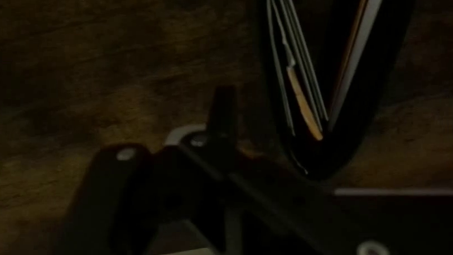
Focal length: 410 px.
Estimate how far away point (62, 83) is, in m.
0.304
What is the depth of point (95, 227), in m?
0.083
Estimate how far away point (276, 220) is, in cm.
8.2
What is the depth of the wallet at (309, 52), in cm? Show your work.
Actual span ≈ 6.3 cm
Endpoints: (260, 36), (387, 79)
Apparent span = √((387 − 260)² + (79 − 36)²) = 134 px
Depth = focal length × actual span ÷ apparent span = 410 × 6.3 ÷ 134 = 19.3 cm
